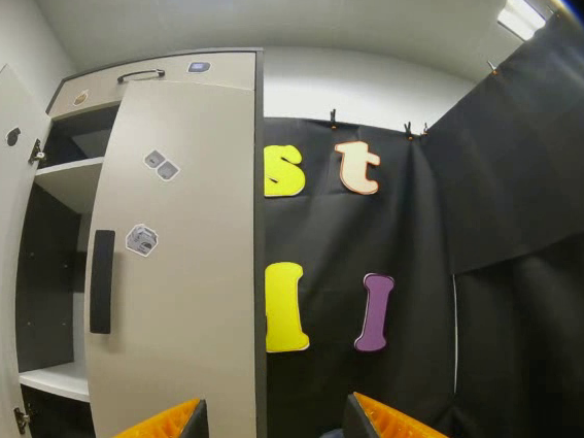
So how far away from us is point (442, 205) in this picture?
(A) 57 centimeters (B) 29 centimeters (C) 112 centimeters

(C)

I'd like the distance from the camera to point (133, 128).
(A) 44 centimeters (B) 92 centimeters

(A)

What's the z-distance of point (381, 248) from the camera?
(A) 104 centimeters (B) 186 centimeters (C) 59 centimeters

(A)

